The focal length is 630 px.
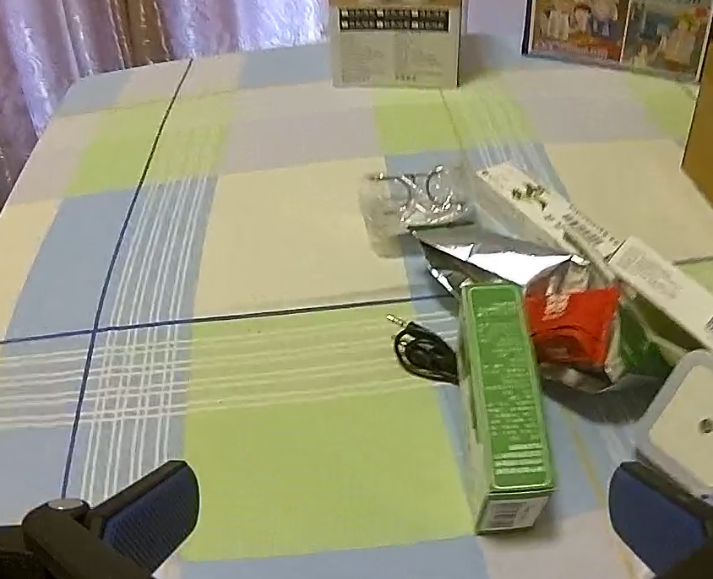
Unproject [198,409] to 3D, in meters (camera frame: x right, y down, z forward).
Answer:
(-0.094, 0.070, 0.360)

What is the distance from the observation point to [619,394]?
348 millimetres

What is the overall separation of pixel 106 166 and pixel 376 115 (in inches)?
10.43

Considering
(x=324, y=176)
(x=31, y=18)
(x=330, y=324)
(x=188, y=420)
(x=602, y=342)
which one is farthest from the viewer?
(x=31, y=18)

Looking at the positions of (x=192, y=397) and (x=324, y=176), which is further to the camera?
(x=324, y=176)

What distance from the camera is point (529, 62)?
0.688m

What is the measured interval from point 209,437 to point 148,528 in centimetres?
24.1

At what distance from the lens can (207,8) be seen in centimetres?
142.3

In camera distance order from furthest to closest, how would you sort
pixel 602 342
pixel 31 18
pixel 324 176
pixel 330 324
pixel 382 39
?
1. pixel 31 18
2. pixel 382 39
3. pixel 324 176
4. pixel 330 324
5. pixel 602 342

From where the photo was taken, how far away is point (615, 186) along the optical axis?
50.3 centimetres

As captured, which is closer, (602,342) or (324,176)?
(602,342)

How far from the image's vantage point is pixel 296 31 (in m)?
1.510

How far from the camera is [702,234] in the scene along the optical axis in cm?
45.5

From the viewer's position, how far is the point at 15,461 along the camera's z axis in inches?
13.17

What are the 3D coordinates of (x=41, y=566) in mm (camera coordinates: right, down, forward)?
(-50, 42, 82)

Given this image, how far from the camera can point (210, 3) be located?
1.423 meters

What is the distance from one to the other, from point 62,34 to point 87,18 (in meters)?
0.075

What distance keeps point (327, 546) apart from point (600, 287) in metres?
0.210

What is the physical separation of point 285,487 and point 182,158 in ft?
1.156

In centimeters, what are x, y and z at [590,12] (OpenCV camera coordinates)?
(26.2, -32.3, 64.0)

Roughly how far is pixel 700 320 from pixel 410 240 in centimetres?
21.8

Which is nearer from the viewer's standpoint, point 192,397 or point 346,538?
point 346,538

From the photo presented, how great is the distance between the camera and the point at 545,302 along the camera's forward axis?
1.123 feet
